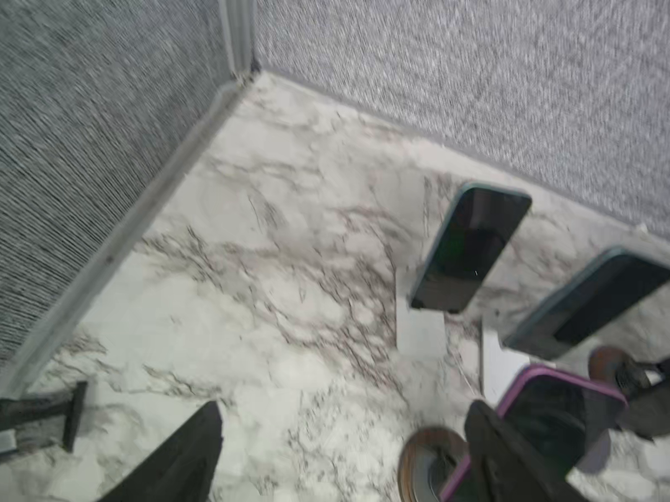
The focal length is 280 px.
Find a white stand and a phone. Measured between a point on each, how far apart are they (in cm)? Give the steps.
White stand: at (420, 325), depth ≈ 35.9 cm
Phone: at (487, 210), depth ≈ 25.3 cm
Difference across the image ≈ 12.5 cm
Depth difference = 35.9 - 25.3 = 10.6 cm
Total distance = √(difference across the image² + depth difference²) = √(12.5² + 10.6²) = 16.4 cm
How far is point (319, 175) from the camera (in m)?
0.43
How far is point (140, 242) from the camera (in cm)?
34.0
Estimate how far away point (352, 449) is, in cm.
29.7
